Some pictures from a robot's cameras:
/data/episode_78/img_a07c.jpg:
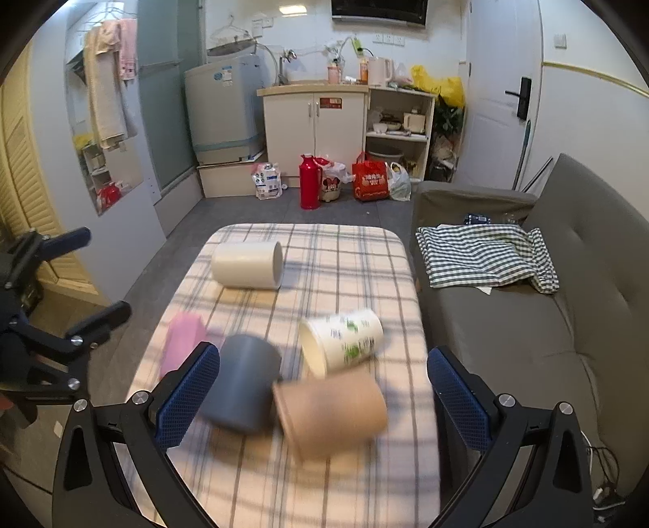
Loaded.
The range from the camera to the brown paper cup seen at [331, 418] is 7 in.
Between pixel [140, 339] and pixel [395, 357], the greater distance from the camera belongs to pixel [140, 339].
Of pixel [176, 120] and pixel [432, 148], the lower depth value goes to pixel [176, 120].
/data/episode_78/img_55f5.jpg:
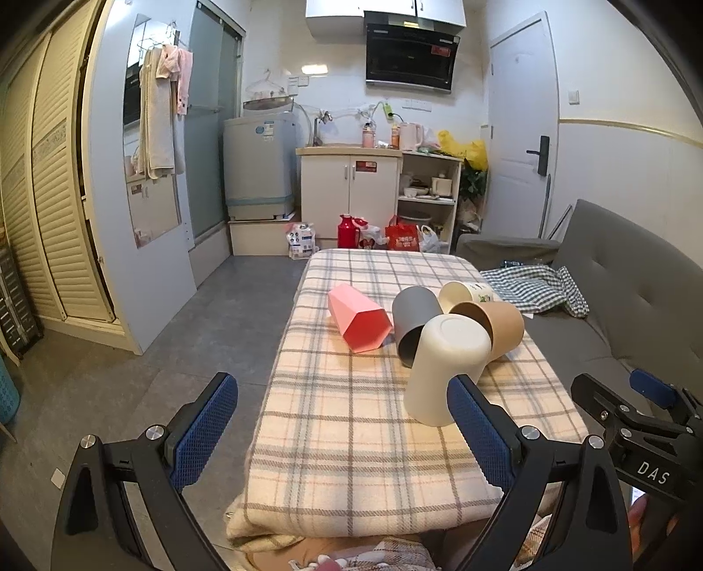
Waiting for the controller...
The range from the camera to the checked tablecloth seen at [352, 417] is 10 in.
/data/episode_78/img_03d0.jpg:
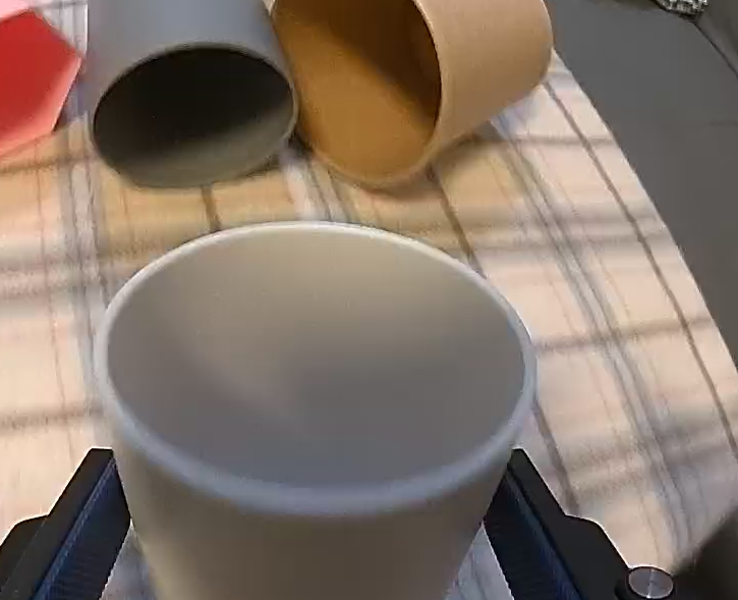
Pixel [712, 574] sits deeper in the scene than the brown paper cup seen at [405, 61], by 6 in.
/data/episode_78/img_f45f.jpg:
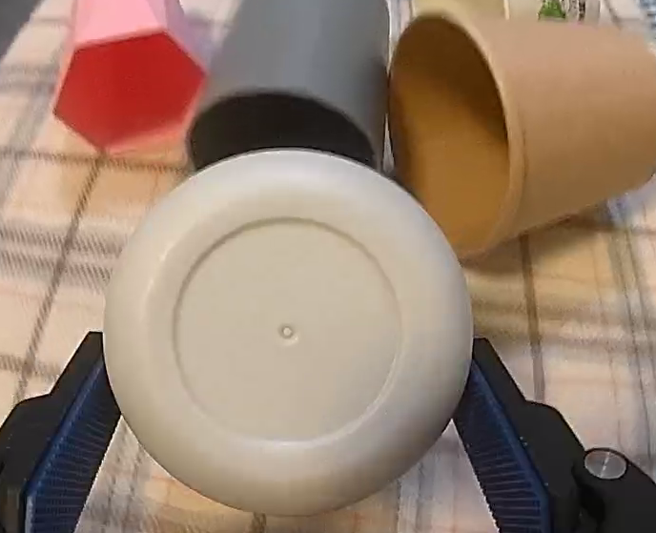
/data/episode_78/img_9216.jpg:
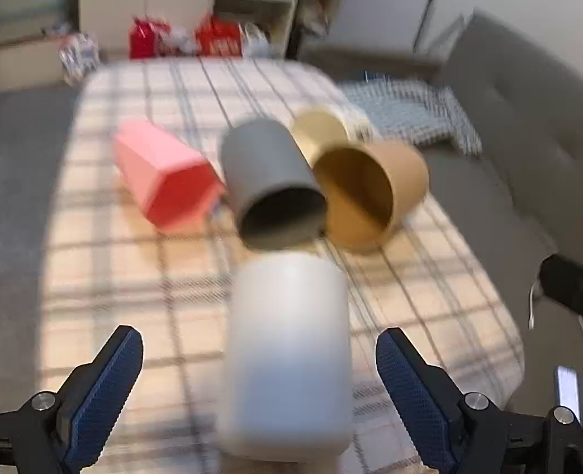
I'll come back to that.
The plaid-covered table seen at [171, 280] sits 9 in from the camera.
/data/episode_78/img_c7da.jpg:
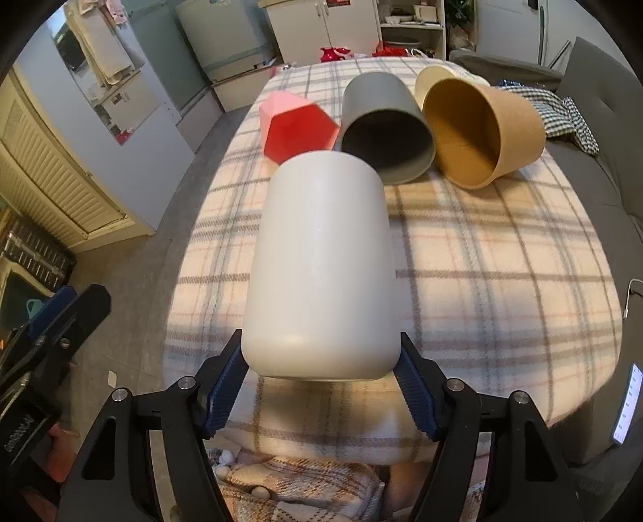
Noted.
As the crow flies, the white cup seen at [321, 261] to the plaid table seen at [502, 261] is 5 in.
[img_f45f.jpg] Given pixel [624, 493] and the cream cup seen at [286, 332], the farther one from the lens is the cream cup seen at [286, 332].
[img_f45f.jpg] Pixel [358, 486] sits 4 in from the camera.
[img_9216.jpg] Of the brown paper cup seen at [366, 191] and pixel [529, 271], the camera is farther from pixel [529, 271].
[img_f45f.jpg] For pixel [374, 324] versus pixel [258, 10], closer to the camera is pixel [374, 324].
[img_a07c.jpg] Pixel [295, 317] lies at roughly 14 in from the camera.
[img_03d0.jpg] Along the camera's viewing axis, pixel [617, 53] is 28 in out.
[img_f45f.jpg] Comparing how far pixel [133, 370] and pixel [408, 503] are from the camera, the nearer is pixel [133, 370].
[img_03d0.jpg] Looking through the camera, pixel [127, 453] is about 3 in away.
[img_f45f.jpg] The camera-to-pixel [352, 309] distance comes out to 4 in.
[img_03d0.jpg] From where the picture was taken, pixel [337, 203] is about 9 in away.
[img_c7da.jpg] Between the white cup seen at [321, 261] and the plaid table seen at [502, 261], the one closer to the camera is the white cup.
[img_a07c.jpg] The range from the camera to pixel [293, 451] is 6 in.
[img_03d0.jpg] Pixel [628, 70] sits 28 in from the camera.
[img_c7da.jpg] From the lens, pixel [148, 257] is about 38 in away.
